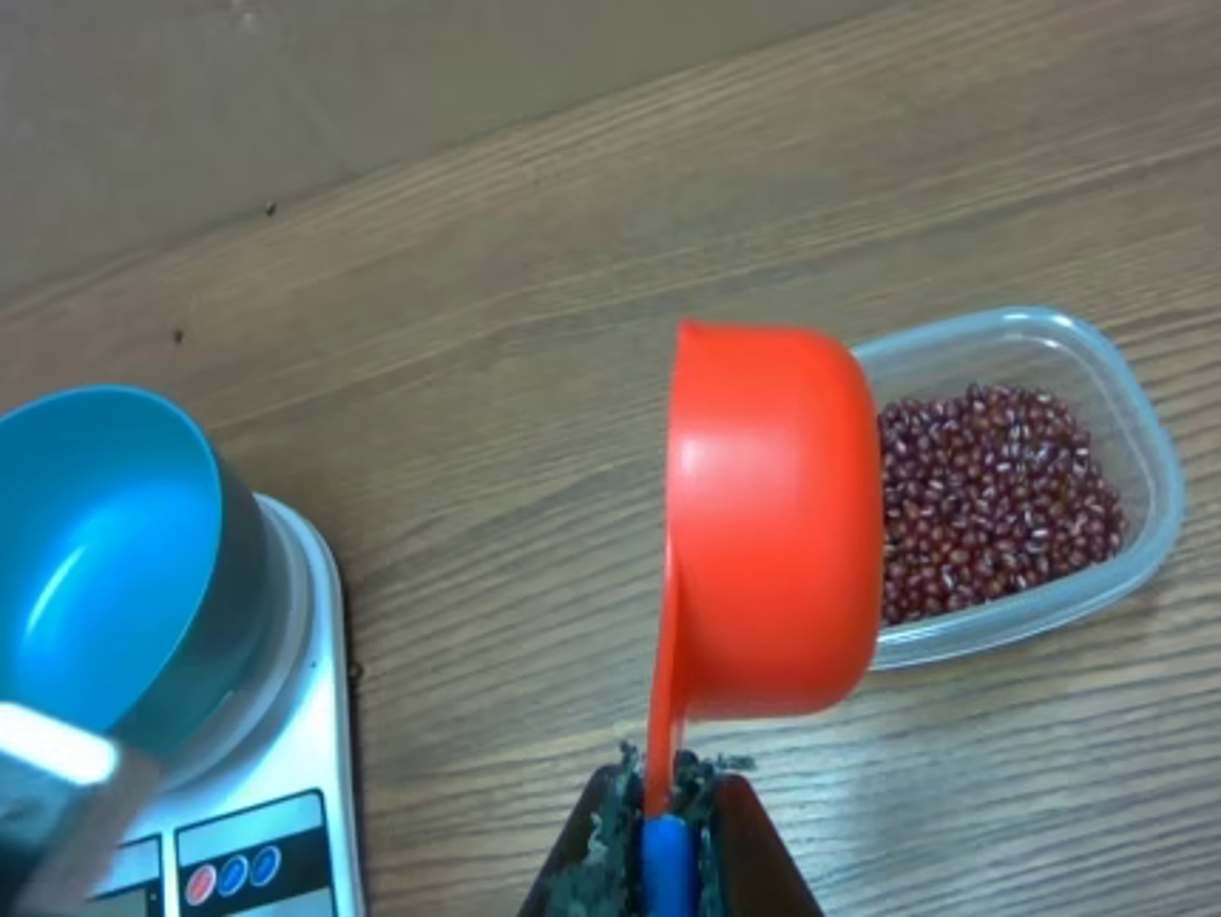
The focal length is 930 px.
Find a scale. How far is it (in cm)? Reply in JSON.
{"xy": [234, 881], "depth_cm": 36.8}
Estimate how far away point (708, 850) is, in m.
0.077
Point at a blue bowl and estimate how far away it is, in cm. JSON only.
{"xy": [63, 589], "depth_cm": 41.9}
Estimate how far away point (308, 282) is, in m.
0.539
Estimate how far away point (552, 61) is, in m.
0.530
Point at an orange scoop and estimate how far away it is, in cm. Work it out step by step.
Location: (770, 603)
Edges: (665, 568), (877, 584)
Size in the image = √((877 − 665)² + (584 − 568)²) = 213 px
Real size ≈ 2.2 cm
Distance from the camera = focal length × real size ÷ size in the image = 930 × 2.2 ÷ 213 = 9.6 cm
